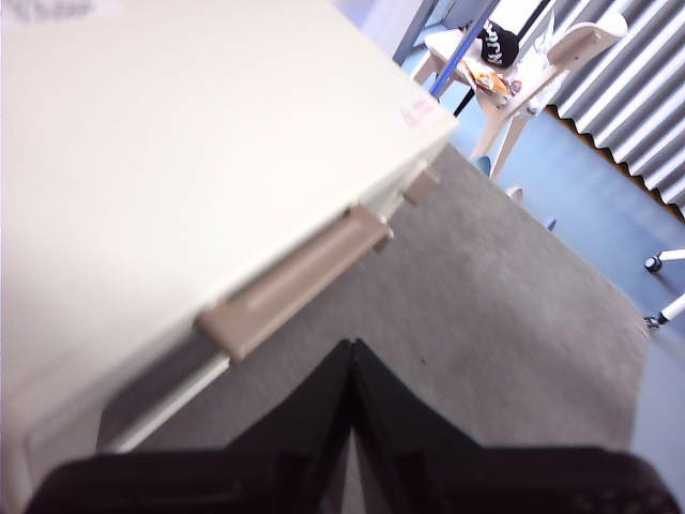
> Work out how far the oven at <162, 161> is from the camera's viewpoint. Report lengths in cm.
24.0cm
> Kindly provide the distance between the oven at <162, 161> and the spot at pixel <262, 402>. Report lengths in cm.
23.8cm
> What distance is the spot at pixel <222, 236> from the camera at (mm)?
232mm
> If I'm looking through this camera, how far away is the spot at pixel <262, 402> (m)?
0.407m
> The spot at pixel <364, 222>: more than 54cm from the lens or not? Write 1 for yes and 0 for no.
0
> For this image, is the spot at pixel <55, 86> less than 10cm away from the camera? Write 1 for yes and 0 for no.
0
